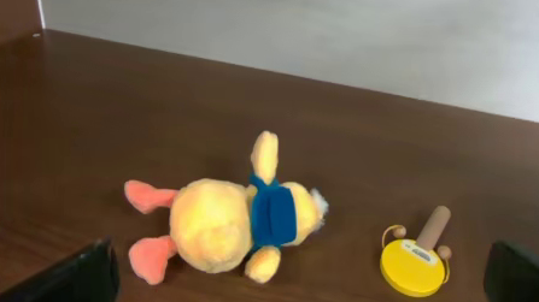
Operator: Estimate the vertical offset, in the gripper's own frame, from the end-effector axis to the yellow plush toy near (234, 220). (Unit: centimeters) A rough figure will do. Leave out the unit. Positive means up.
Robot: -11
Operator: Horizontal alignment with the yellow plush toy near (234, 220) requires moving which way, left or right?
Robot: left
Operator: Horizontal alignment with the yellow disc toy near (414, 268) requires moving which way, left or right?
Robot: right
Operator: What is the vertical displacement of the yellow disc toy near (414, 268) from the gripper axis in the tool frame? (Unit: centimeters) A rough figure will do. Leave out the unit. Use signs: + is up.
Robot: -17
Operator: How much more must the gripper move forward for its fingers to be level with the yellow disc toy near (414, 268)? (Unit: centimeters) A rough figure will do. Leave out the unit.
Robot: 16
